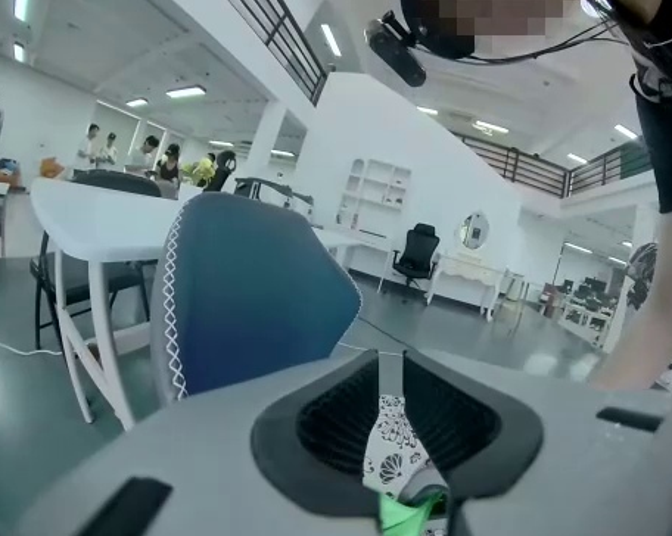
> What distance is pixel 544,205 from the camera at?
3.37 meters
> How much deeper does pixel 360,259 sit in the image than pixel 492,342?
1.57 meters
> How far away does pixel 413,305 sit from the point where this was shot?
2.67 meters
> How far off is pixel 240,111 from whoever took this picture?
3.82 meters
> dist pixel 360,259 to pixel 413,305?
1.20 meters
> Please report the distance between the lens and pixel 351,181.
3.26 meters
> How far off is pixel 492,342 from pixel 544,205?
3.86 meters
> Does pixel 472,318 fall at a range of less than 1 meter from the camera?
Nope
